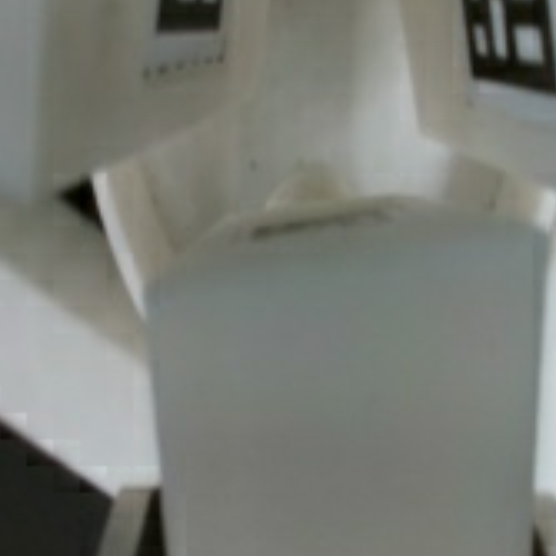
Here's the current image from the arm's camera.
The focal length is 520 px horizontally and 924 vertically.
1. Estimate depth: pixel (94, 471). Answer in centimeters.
12.4 centimetres.
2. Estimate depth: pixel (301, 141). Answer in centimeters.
12.8 centimetres.
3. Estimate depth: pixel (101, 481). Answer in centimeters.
12.4 centimetres.
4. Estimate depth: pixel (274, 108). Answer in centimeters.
12.7 centimetres.
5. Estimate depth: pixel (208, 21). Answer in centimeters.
8.0 centimetres.
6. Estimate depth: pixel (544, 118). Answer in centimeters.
6.7 centimetres.
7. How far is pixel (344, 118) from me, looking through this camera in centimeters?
12.6 centimetres.
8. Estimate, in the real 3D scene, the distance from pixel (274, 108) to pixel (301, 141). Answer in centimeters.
0.8 centimetres.
